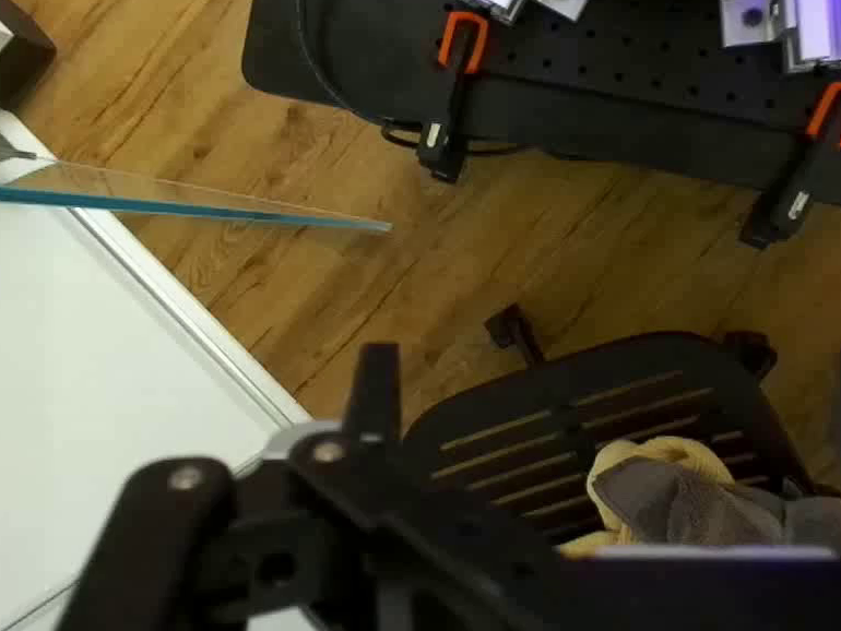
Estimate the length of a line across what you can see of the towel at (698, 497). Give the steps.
Physical span: about 22.7 cm
Opposite edges: (590, 497), (838, 498)
Span in pixels = sqrt((838 - 590)^2 + (498 - 497)^2) = 248 px
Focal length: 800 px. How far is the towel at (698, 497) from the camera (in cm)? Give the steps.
Depth = focal length * physical span / span in pixels = 800 * 22.7 / 248 = 73.2 cm
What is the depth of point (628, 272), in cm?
128.9
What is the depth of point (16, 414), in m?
1.434
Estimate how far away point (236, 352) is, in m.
1.394
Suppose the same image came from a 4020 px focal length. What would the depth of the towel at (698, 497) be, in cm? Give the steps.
Depth = focal length * physical span / span in pixels = 4020 * 22.7 / 248 = 368.0 cm
